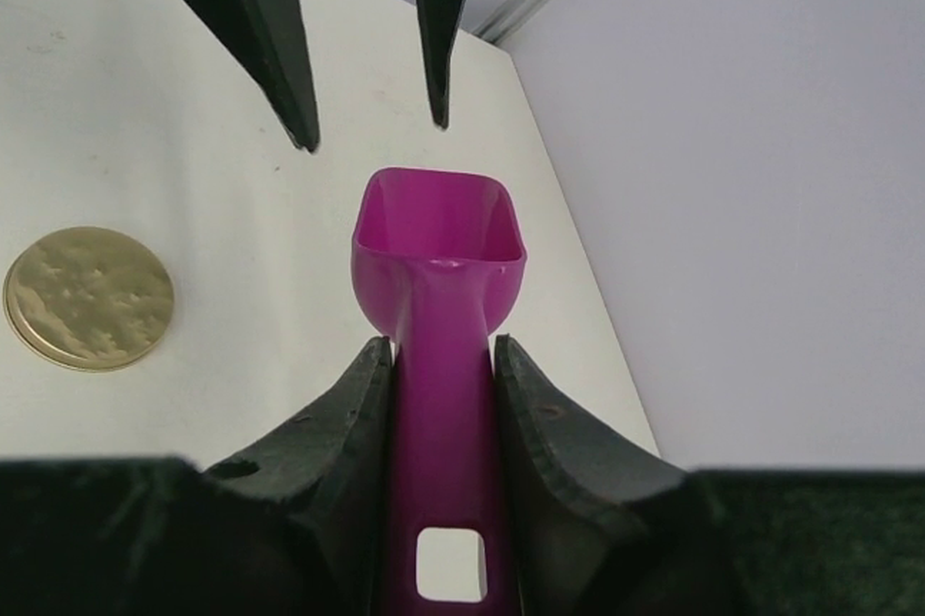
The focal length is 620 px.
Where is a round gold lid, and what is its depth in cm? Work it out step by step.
Location: (86, 283)
Endpoints: (57, 361), (121, 233)
Apparent size = sqrt((121 - 57)^2 + (361 - 233)^2) = 143 px
Actual size: about 8.2 cm
Depth = focal length * actual size / apparent size = 620 * 8.2 / 143 = 35.6 cm
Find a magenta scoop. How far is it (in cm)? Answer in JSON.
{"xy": [461, 209], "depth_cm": 19.4}
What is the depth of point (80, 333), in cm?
32.5
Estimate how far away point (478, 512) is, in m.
0.11
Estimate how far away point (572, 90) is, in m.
0.82
